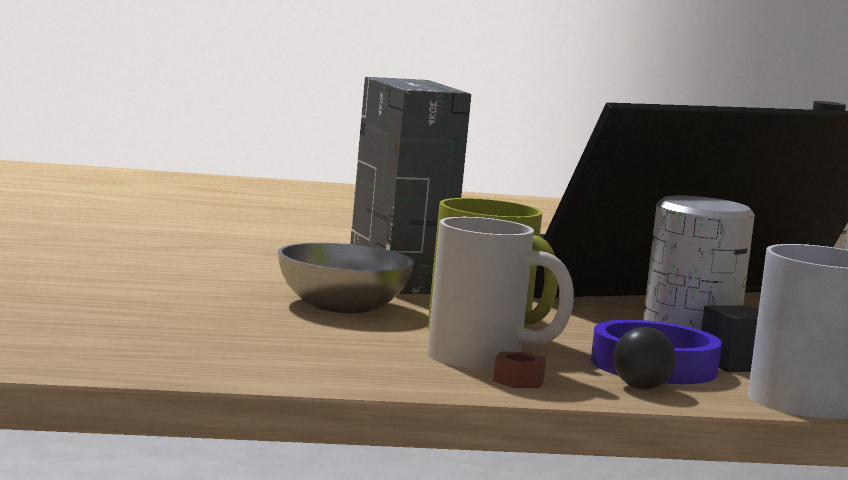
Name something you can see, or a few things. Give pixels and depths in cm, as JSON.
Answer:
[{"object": "mug", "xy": [488, 292], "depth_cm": 130.8}, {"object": "box", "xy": [408, 168], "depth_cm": 151.8}]

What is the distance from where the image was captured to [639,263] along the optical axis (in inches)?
62.92

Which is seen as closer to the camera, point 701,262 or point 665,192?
point 701,262

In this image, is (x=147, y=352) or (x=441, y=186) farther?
(x=441, y=186)

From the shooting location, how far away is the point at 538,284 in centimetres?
156.5

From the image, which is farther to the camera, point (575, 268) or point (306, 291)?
point (575, 268)

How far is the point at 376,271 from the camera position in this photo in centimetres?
142.1

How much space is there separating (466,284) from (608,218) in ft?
0.881

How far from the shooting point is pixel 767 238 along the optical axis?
1.644 metres

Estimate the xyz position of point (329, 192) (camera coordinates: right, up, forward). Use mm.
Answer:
(-100, 51, 2013)

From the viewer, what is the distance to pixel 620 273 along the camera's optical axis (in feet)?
5.241

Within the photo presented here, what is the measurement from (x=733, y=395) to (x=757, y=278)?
0.382 m

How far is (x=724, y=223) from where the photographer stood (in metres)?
1.405

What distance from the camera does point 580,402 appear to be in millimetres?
1255

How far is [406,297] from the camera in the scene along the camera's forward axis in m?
1.528

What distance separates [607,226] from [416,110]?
185mm

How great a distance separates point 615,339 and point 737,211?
15.3cm

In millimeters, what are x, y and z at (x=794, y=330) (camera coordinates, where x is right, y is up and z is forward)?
(248, -61, 1269)
